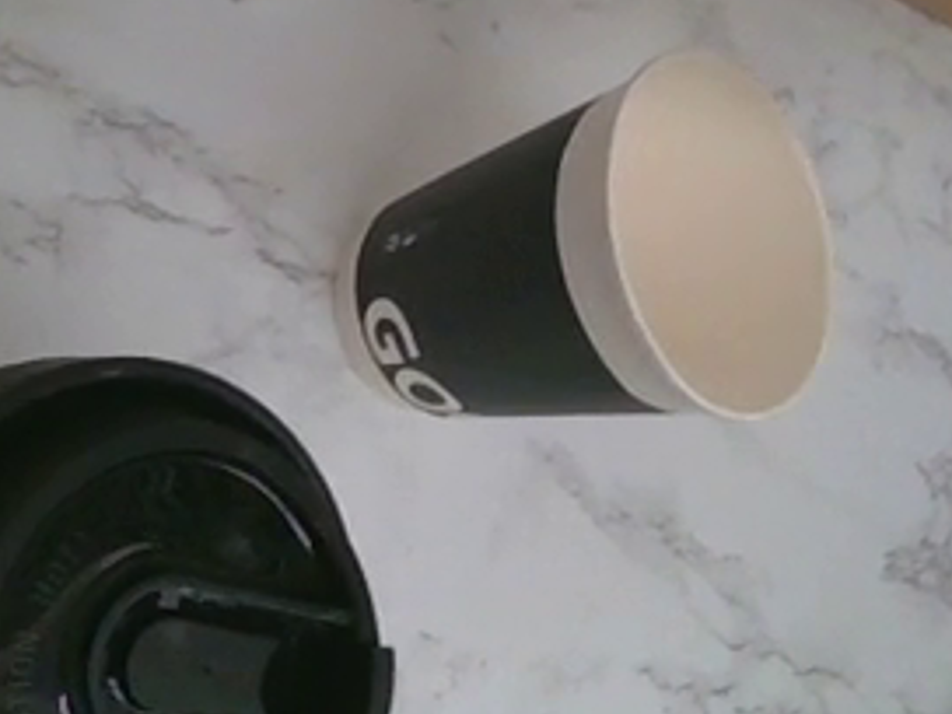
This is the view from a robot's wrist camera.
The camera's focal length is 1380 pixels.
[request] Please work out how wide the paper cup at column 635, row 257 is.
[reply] Roughly 3in.
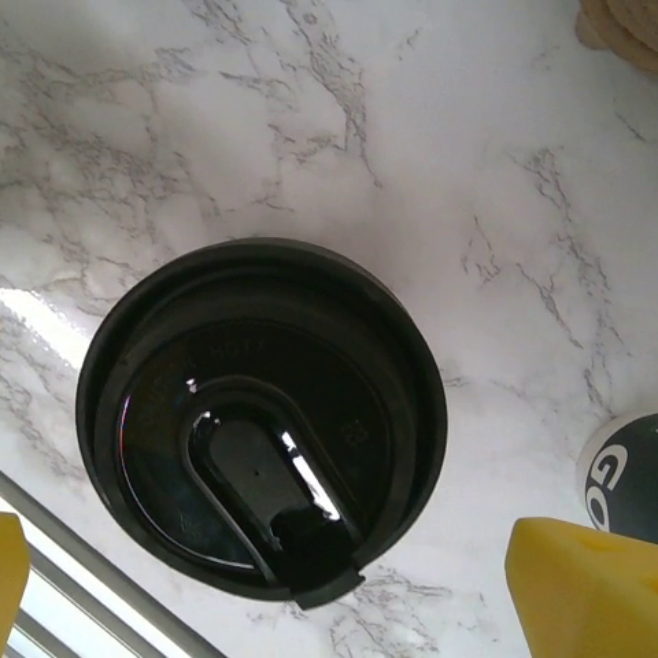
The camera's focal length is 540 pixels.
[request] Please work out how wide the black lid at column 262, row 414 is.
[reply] Roughly 3in.
